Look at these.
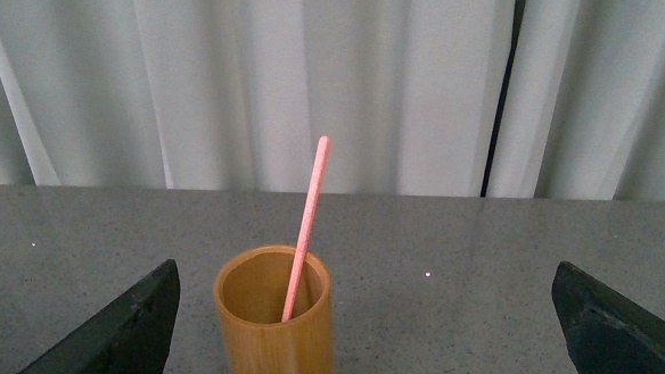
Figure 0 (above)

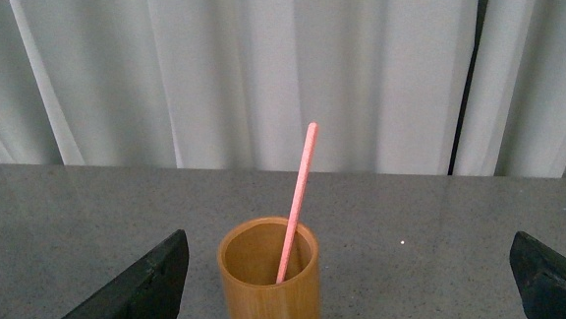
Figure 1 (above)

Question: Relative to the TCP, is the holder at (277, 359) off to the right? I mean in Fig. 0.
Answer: No.

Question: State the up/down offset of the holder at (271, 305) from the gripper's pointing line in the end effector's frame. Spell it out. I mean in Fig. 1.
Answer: Down: seven inches.

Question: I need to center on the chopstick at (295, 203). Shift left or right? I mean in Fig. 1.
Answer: Left.

